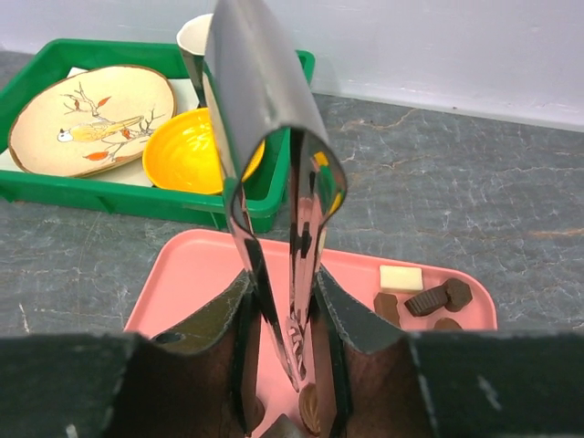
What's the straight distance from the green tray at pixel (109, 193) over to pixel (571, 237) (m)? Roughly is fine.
approx 0.45 m
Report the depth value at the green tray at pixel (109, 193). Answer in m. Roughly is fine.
Its depth is about 0.33 m.
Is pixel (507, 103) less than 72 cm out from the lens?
yes
